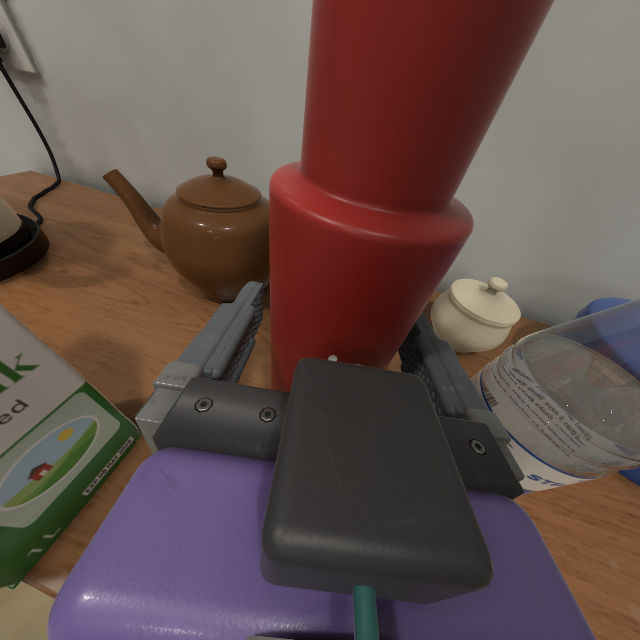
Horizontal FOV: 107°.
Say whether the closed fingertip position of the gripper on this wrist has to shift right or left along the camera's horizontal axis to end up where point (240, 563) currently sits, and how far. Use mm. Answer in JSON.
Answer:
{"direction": "left", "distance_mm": 23}

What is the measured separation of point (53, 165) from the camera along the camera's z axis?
45.0cm

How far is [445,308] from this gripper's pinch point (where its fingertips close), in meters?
0.188

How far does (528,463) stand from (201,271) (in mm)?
286

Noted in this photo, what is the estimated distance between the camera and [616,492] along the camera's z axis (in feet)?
0.696

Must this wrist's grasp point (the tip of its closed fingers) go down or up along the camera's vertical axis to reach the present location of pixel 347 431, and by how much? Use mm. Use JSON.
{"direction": "down", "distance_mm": 24}

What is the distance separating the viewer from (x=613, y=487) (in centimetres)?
21.5

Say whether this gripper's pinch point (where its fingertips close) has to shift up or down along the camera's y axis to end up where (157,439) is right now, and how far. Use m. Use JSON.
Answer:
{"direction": "down", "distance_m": 0.033}

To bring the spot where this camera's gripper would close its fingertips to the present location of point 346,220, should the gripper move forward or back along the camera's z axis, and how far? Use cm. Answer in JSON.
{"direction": "back", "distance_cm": 9.4}

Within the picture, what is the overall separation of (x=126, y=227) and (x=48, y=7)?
273 mm

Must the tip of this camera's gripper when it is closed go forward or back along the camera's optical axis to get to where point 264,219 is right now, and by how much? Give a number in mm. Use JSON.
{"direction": "forward", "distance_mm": 94}

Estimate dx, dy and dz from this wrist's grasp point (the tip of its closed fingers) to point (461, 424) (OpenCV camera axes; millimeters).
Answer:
(35, 37, -84)

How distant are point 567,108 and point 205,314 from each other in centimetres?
44.3

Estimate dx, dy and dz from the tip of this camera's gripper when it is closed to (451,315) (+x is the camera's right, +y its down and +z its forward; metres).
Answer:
(0.144, -0.001, 0.116)

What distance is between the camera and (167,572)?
0.039 m

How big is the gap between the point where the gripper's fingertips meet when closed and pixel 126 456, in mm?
190

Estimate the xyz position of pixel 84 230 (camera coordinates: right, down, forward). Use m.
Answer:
(-0.369, -0.140, 0.370)

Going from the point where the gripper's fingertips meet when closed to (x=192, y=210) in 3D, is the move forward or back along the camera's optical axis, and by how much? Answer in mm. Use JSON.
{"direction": "forward", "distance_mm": 71}

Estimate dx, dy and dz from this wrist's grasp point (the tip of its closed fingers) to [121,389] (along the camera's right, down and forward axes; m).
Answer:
(-0.187, 0.067, 0.054)

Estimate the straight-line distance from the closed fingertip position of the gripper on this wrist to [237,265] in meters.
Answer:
0.141
